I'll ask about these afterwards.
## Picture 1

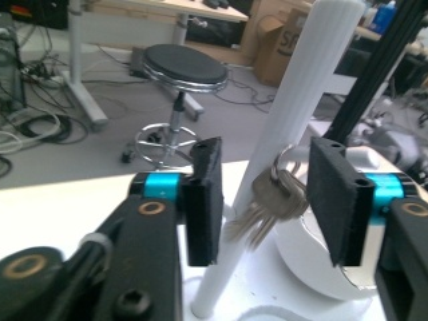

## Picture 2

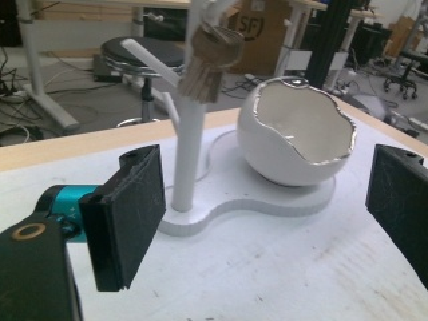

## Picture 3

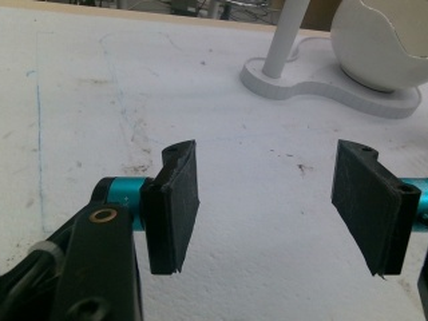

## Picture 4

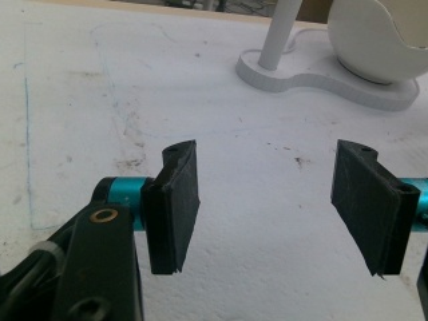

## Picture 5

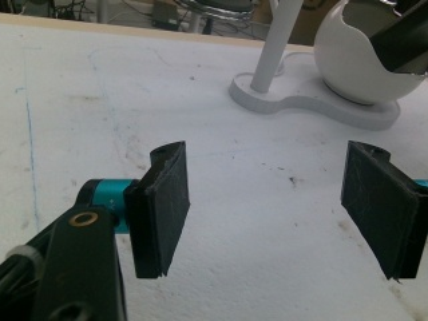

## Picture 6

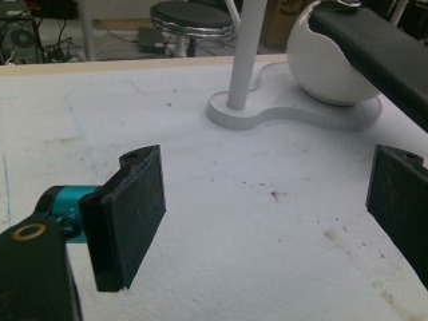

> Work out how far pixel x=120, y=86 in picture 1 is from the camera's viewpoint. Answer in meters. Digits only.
1.87
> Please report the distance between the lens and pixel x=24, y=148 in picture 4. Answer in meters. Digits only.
0.18
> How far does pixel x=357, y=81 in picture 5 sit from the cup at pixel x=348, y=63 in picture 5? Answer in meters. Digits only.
0.02
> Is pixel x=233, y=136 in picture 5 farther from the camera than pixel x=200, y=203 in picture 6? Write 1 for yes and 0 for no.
1
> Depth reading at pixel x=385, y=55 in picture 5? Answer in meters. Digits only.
0.28
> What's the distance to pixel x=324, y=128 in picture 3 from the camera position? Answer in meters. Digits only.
0.27
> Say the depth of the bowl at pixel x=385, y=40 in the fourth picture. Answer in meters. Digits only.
0.26
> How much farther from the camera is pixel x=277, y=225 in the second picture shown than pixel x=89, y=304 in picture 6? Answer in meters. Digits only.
0.15
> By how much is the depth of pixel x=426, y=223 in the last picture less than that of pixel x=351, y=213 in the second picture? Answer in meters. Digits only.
0.26
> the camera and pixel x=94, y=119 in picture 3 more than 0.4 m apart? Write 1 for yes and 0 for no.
0
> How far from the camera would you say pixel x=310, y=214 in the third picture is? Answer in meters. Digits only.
0.19
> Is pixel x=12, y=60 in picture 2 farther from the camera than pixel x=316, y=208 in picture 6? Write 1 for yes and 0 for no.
1
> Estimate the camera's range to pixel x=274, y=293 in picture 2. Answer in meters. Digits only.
0.24
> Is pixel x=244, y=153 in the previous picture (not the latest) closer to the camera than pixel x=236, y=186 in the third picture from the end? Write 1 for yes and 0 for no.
0
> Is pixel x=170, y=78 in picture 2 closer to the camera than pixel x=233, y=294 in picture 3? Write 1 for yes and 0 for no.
0
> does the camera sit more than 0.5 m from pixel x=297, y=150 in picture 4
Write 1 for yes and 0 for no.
0
